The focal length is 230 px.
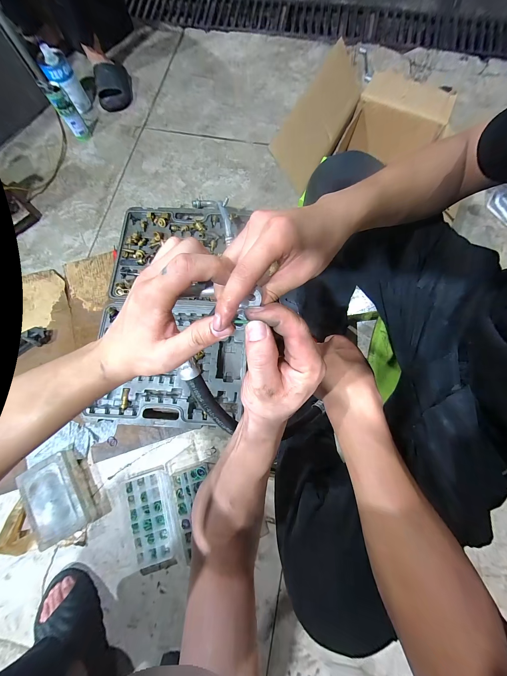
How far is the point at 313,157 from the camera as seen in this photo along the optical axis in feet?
2.29

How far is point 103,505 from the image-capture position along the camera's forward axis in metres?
0.63

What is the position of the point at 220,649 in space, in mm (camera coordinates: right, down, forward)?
(-36, 339, 252)

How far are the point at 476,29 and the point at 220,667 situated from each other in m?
2.23

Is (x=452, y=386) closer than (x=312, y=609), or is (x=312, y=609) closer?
(x=312, y=609)

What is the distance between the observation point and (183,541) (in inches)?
22.95

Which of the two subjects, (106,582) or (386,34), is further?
(386,34)

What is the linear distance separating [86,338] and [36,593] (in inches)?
26.06

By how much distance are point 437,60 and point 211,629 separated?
1.98m

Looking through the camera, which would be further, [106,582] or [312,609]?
[106,582]

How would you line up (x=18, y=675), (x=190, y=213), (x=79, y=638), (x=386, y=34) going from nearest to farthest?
1. (x=18, y=675)
2. (x=79, y=638)
3. (x=190, y=213)
4. (x=386, y=34)

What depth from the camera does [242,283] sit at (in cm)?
15.6

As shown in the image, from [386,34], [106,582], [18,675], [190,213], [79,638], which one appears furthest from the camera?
[386,34]

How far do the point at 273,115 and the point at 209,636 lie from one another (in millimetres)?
1461

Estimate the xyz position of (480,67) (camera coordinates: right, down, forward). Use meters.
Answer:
(1.018, -1.216, 1.036)

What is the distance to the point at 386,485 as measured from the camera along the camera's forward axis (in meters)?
0.19

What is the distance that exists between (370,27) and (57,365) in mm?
1852

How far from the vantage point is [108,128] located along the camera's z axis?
0.98 metres

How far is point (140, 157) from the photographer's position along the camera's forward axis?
932 mm

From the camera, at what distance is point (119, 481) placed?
2.090ft

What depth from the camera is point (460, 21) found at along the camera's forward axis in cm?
106.2

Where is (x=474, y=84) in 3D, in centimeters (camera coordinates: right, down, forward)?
(94.1, -107.7, 98.2)

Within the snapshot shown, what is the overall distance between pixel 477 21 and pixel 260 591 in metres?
2.38
